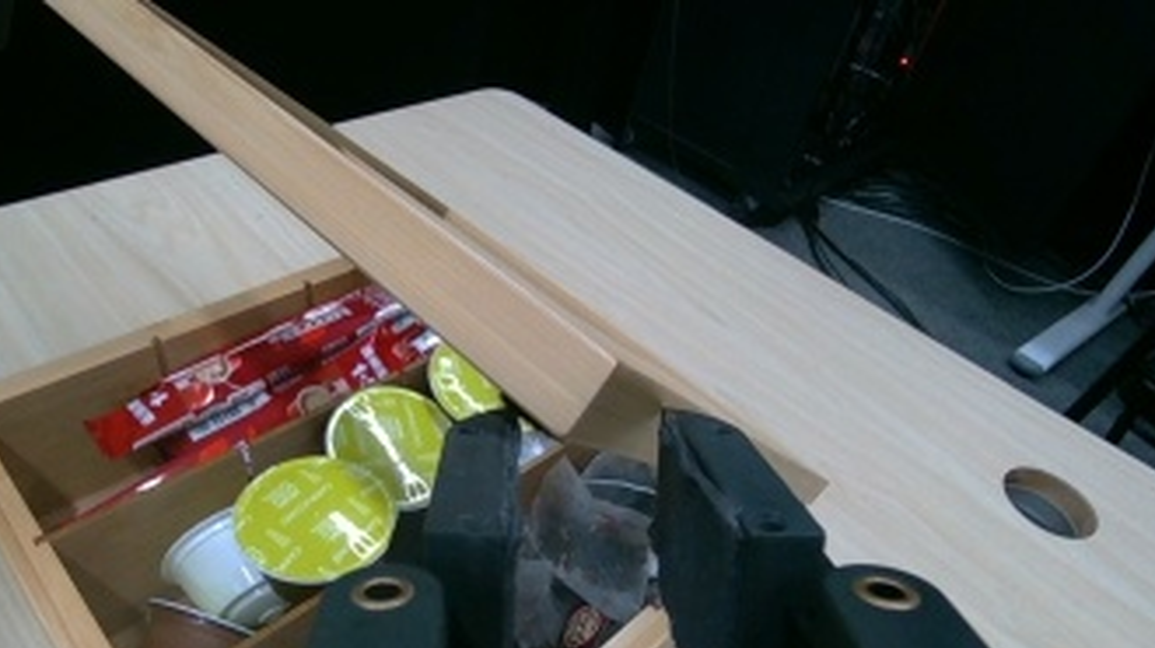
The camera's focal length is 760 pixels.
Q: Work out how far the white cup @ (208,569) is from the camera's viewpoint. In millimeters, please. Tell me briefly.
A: The estimated depth of the white cup @ (208,569) from the camera is 263 mm.
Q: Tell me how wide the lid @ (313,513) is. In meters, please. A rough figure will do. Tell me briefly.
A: To grasp the lid @ (313,513), the gripper must open about 0.05 m.
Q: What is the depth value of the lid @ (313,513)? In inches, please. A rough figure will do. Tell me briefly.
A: The lid @ (313,513) has a depth from the camera of 10 in.
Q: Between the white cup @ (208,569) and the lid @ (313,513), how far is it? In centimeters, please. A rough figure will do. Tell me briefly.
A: The lid @ (313,513) and the white cup @ (208,569) are 5 cm apart.
